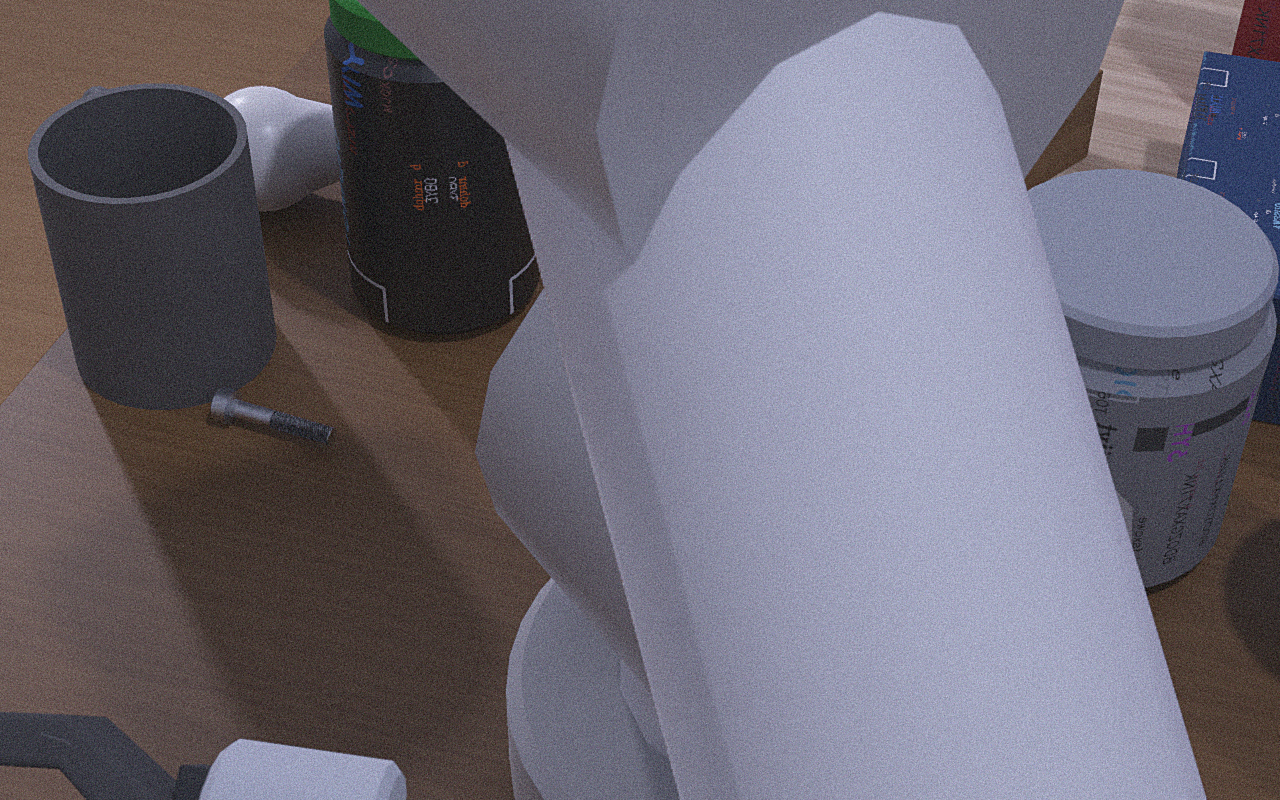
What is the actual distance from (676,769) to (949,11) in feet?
0.42

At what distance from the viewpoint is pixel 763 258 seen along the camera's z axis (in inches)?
11.65

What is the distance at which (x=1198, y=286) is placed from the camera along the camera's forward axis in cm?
52.8

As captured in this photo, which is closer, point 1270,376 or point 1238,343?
point 1238,343

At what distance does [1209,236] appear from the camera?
0.55 m

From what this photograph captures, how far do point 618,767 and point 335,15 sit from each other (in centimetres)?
25.3

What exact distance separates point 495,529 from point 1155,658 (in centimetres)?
31.2

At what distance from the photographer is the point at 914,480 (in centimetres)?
29.1

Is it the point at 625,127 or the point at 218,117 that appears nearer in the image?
the point at 625,127

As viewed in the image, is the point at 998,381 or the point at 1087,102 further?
the point at 1087,102

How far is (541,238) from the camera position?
324 mm

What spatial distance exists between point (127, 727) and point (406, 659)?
0.08 metres

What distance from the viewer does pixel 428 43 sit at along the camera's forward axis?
333 mm

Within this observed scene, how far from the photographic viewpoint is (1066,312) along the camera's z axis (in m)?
0.52

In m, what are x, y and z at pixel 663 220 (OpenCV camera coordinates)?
(0.004, -0.027, 0.301)

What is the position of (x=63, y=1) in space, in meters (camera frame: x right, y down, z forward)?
(-0.674, -0.466, 2.309)

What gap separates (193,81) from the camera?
7.156ft
